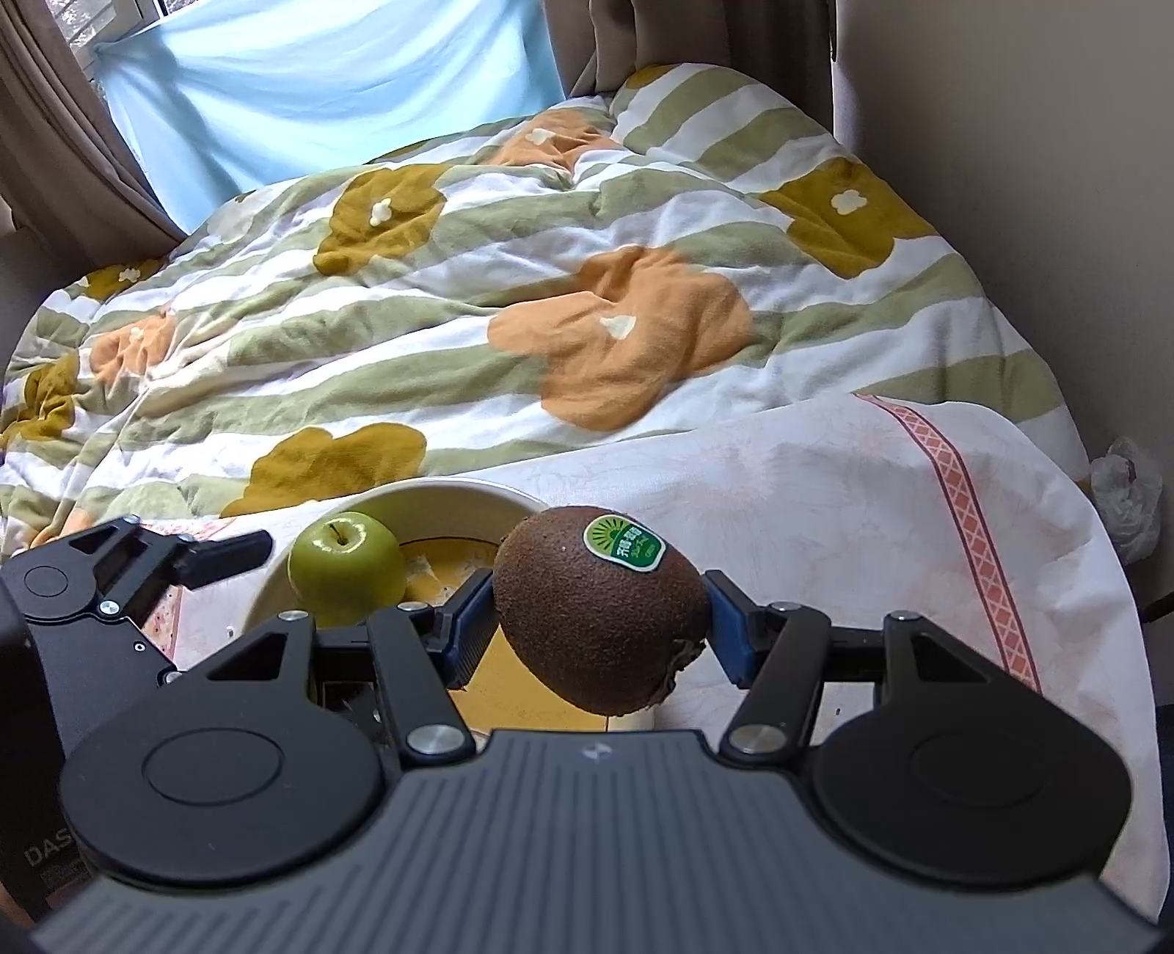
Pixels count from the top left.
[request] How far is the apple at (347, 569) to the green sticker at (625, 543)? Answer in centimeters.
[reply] Around 13.7 centimetres.
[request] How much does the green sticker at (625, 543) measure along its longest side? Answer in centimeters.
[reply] I'd put the green sticker at (625, 543) at 1.9 centimetres.
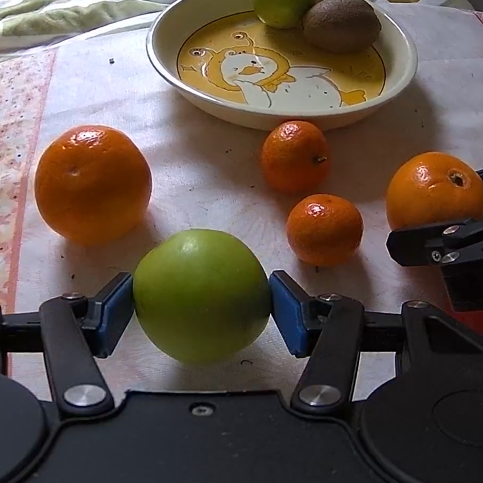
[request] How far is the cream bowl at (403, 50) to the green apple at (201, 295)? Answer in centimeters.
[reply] Around 24.4 centimetres.
